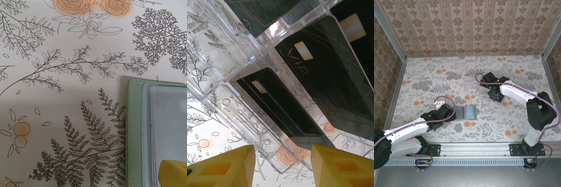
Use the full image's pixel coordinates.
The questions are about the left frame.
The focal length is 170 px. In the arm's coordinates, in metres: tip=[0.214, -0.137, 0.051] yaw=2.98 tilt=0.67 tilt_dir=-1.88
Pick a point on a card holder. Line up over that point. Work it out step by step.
Card holder: at (135, 146)
Going straight down, the gripper lands at: (67, 161)
Error right in the image ≈ 0.051 m
Error up in the image ≈ 0.011 m
Image right, in the arm's axes = (cos(yaw), sin(yaw)) = (cos(2.98), sin(2.98)) = (-0.987, 0.161)
Image up, in the arm's axes = (-sin(yaw), cos(yaw)) = (-0.161, -0.987)
Move = error right × image right + error up × image up = 0.051 × (-0.987, 0.161) + 0.011 × (-0.161, -0.987) = (-0.052, -0.003) m
New position = tip + move = (0.214, -0.137) + (-0.052, -0.003) = (0.162, -0.140) m
Length of the move = √((-0.052)² + (-0.003)²) = 0.052 m
Lined up before moving (within 0.02 m)? 0.052 ≥ 0.02, so no
